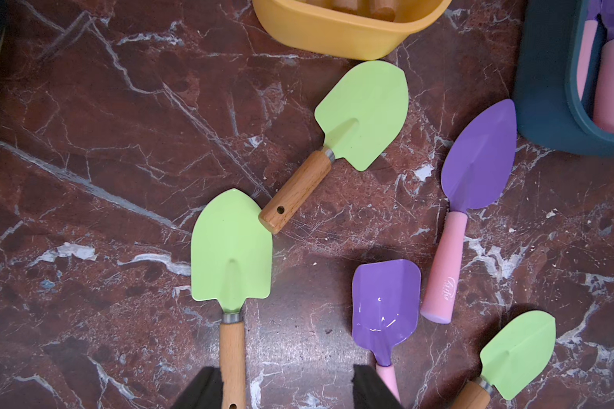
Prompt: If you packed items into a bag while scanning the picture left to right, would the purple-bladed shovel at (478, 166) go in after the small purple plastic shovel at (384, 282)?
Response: Yes

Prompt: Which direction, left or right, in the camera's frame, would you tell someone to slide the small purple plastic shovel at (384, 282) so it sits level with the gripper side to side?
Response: Left

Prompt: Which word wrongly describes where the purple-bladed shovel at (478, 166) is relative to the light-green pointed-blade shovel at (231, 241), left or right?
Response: Left

